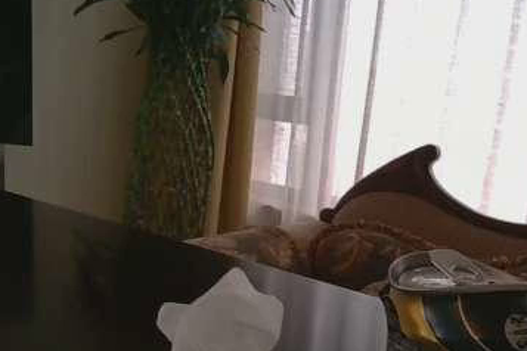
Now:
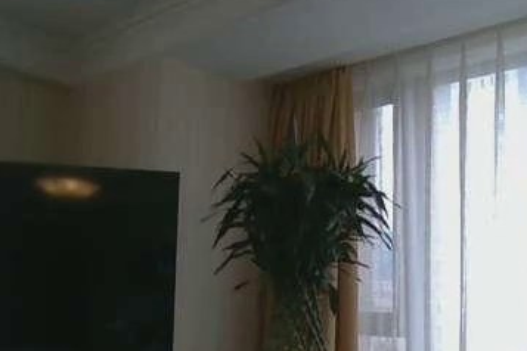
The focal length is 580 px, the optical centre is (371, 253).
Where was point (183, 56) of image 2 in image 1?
out of view
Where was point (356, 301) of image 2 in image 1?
[254, 77]
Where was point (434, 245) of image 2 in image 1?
[347, 21]
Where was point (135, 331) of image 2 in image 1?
out of view
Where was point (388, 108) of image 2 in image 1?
out of view
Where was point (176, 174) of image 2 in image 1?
out of view
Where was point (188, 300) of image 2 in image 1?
[55, 51]
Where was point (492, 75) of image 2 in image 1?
out of view
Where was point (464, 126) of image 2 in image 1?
out of view
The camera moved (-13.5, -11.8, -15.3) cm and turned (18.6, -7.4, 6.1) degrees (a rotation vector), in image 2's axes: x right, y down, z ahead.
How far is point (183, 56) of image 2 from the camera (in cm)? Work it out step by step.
In image 1: out of view, so can't triangulate
Estimated depth ~ 276.6 cm
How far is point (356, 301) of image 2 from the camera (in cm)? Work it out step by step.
In image 1: (254, 77)
Lens distortion: small
With the camera's turn undone = (254, 77) rotated by (-18.6, 7.4, -6.1) degrees = (327, 280)
Shift in x = 327 - 356 = -29 px
Pixels from centre = 327 - 371 = -44 px
Depth = (focal length * move right - pixels from centre * move ahead) / shift = (580 * (-13.5) - (-44) * (-15.3)) / (-29) = (-7830 - 673.2) / (-29) = -8503.2 / (-29) = 293.2 cm
